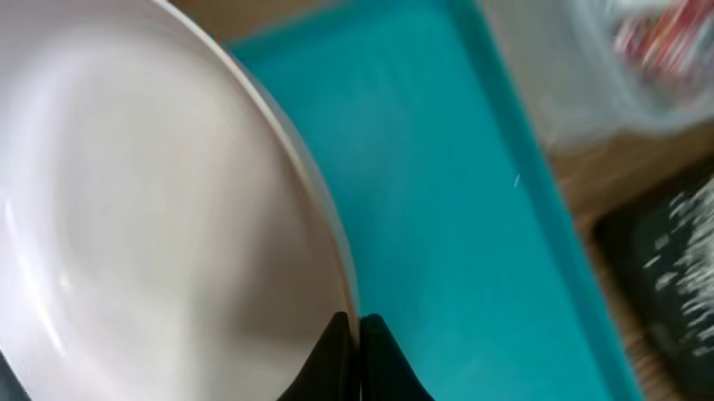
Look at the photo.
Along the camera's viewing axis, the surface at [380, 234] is 0.266 m out.
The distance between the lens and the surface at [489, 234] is 0.269 m.
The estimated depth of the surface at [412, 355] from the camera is 0.266 m.
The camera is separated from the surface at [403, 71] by 0.268 m.
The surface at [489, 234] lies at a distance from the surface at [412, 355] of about 0.106 m.
